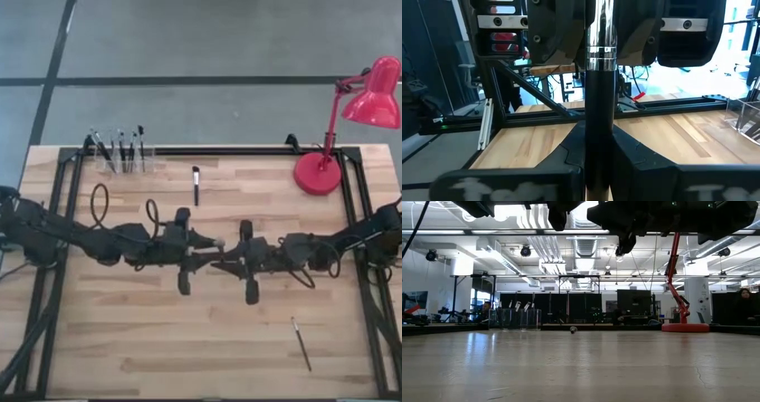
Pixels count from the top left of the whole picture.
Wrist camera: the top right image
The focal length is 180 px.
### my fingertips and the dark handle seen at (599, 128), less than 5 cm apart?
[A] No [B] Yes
B

